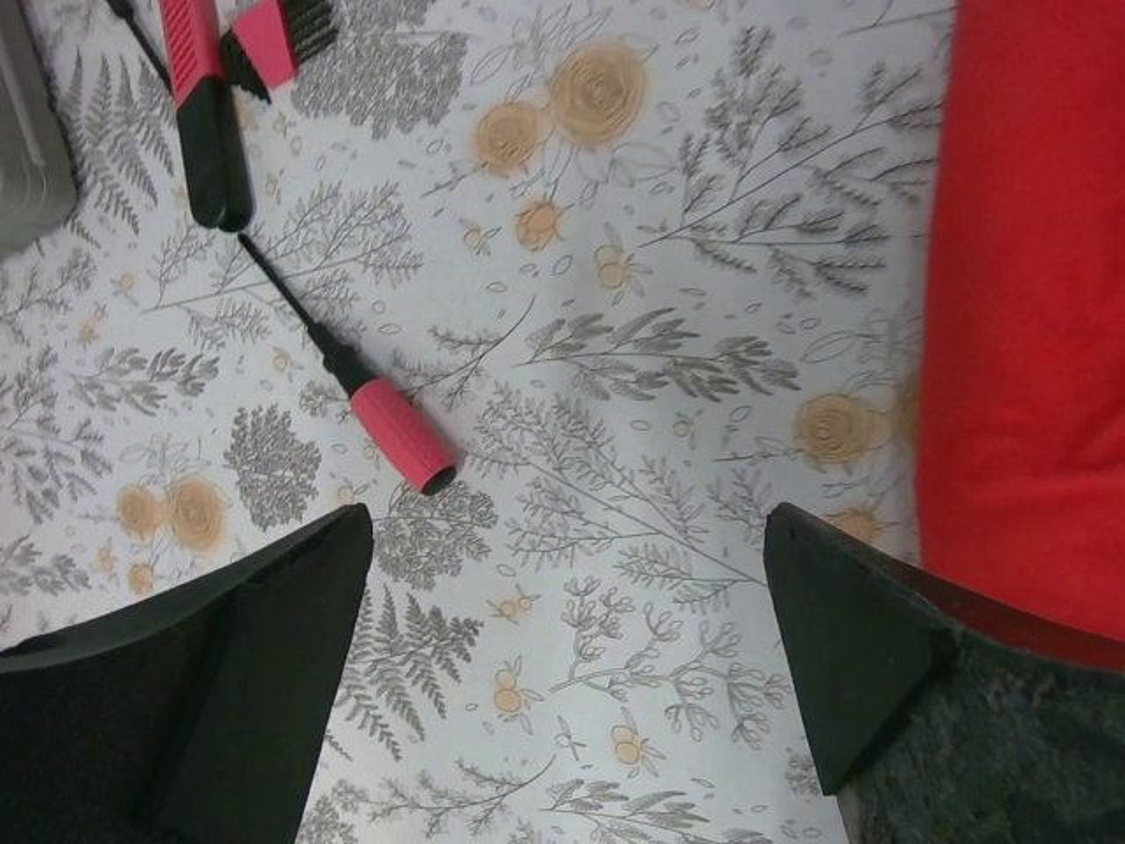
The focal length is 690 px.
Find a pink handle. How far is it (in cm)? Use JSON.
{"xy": [396, 426], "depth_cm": 29.3}
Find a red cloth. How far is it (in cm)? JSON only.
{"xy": [1022, 429], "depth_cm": 21.9}
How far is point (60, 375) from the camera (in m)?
0.382
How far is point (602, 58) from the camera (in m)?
0.269
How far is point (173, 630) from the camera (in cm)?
7.8
